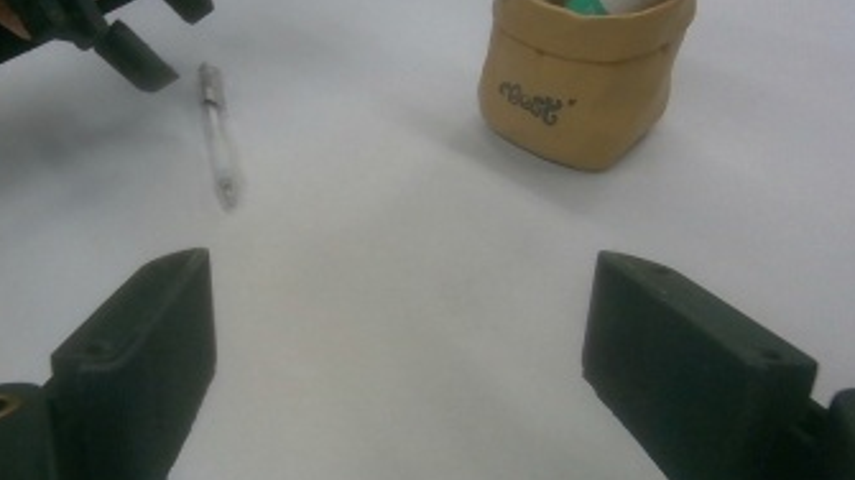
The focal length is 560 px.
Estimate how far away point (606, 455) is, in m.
0.17
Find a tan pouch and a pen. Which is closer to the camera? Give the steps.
Tan pouch: pixel (572, 90), depth ≈ 22.7 cm
Pen: pixel (213, 93), depth ≈ 36.2 cm
Comparison: 22.7 < 36.2
Closer to the camera: tan pouch
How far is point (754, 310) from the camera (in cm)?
19.7
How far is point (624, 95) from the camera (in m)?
0.22
